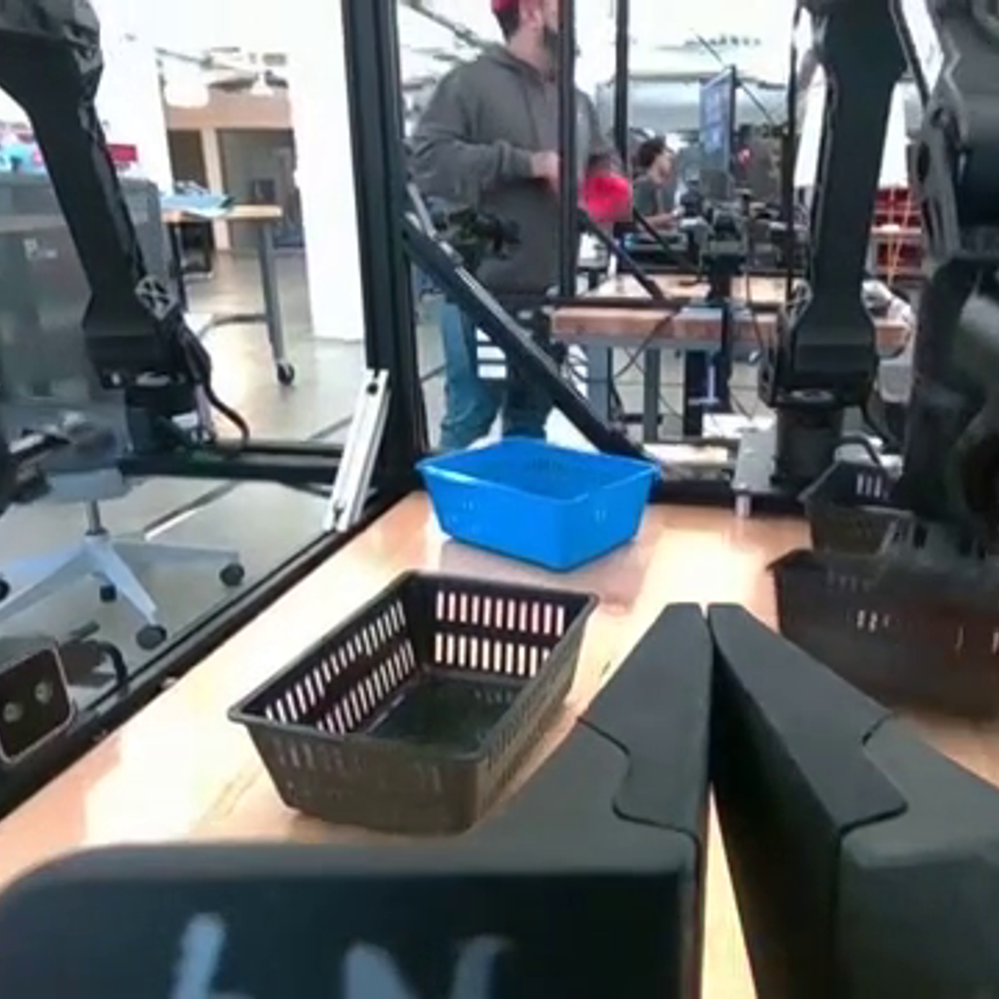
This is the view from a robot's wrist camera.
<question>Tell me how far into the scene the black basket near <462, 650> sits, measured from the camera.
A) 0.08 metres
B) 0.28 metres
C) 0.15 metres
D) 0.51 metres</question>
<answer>D)</answer>
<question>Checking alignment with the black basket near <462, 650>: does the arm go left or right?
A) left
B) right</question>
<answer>A)</answer>
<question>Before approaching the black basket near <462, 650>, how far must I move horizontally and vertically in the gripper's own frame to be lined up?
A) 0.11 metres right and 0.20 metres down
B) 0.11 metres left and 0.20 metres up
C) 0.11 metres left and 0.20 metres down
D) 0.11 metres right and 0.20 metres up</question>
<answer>C)</answer>
